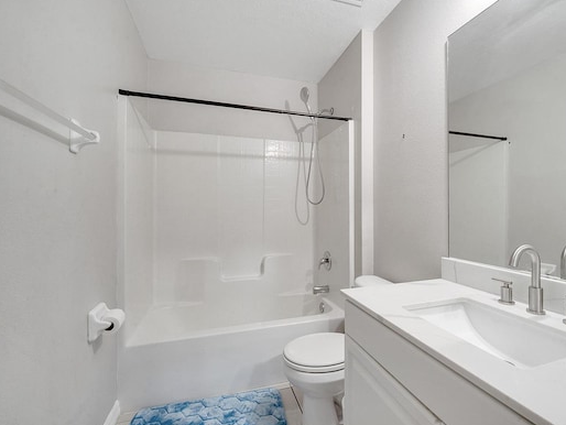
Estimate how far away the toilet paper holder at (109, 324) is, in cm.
119.1
